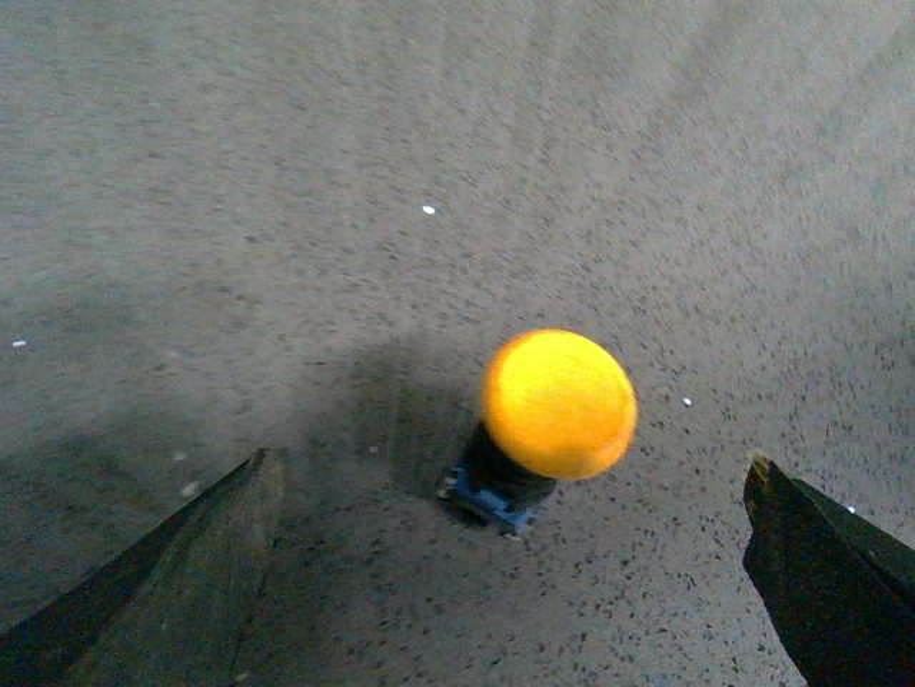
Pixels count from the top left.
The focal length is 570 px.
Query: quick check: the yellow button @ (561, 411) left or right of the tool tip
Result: right
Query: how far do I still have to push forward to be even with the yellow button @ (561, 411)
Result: about 27 millimetres
